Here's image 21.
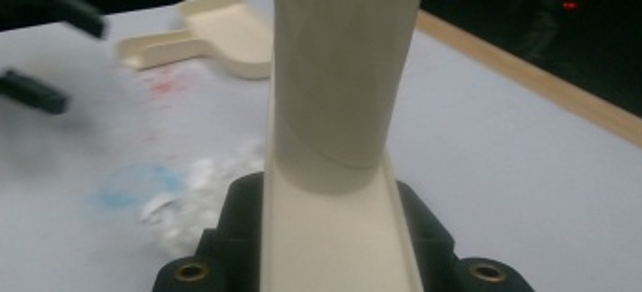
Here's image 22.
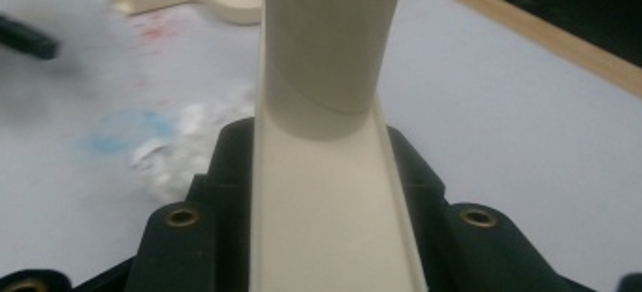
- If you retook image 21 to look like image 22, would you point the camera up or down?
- down
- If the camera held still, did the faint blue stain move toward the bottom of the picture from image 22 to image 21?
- yes
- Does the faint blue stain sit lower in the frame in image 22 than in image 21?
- no
